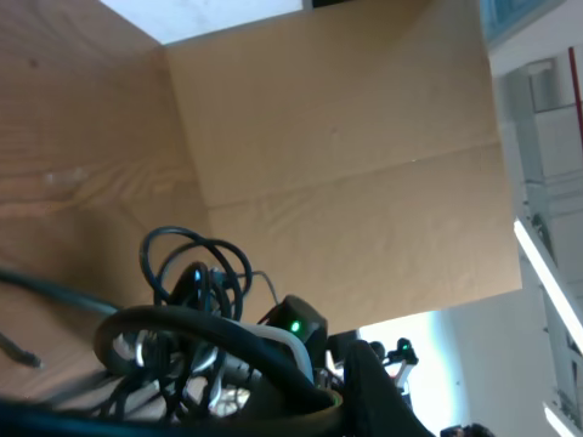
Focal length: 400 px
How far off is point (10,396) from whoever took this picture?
38.8 centimetres.
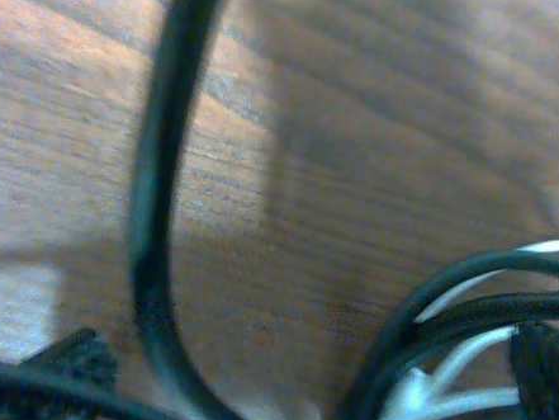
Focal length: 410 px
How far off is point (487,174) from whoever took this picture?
12.0 centimetres.
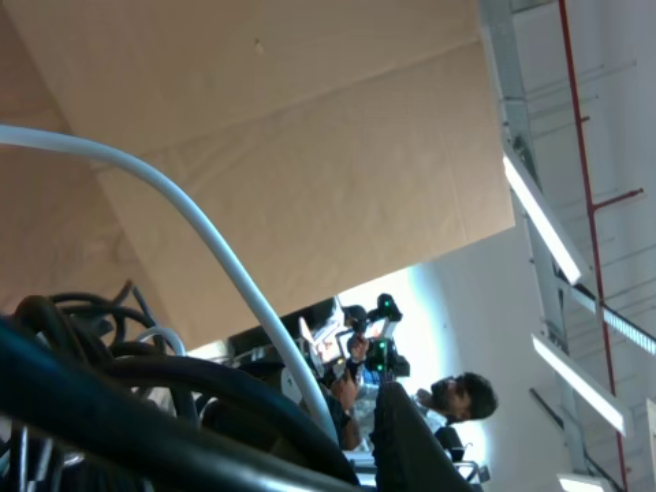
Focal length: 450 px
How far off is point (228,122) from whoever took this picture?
84.0 centimetres.
